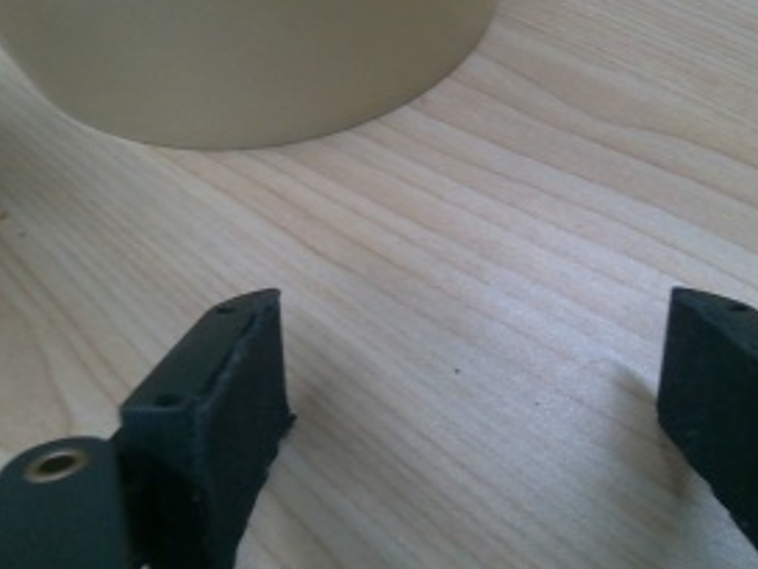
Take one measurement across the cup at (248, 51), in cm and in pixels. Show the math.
True span ≈ 10.3 cm
Endpoints: (6, 51), (467, 51)
Span in the image = 467 - 6 = 461 px
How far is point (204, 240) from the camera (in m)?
0.12
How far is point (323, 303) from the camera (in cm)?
11.6
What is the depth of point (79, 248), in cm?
12.2
